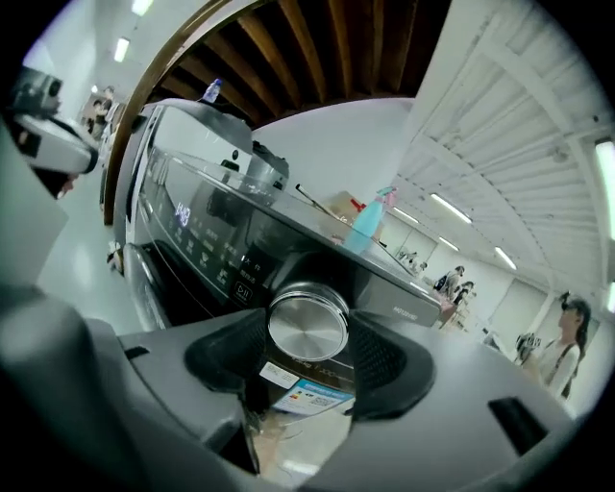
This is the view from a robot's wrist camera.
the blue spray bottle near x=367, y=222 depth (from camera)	48.0 cm
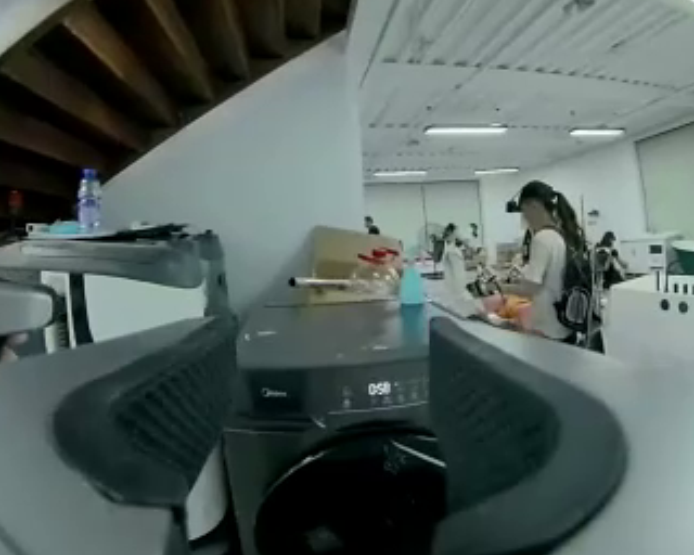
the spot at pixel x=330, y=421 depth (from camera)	66.7 cm
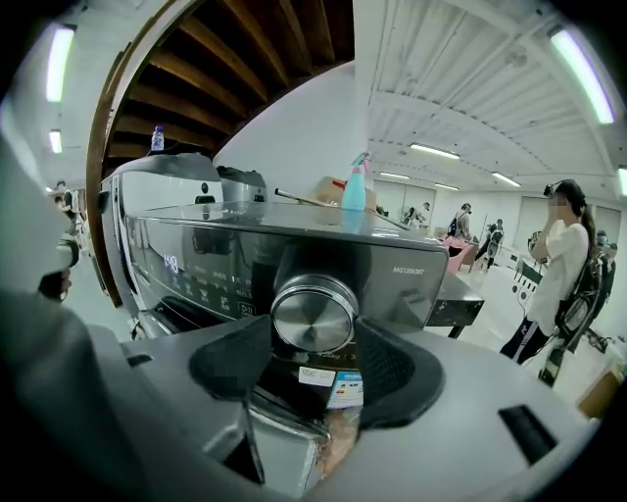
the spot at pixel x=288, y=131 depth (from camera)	132.6 cm
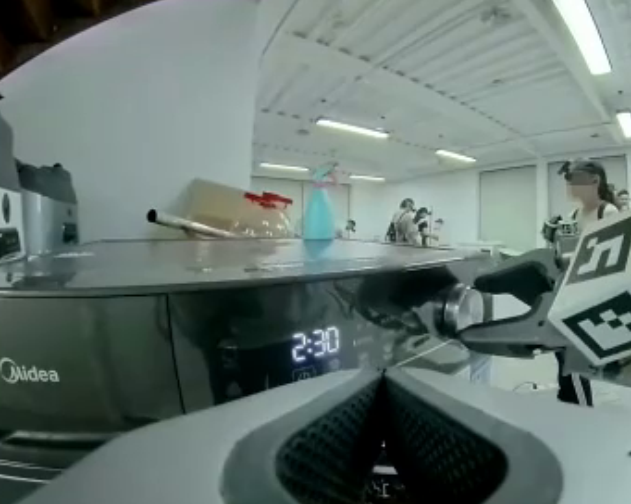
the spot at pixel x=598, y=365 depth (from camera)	13.1 cm
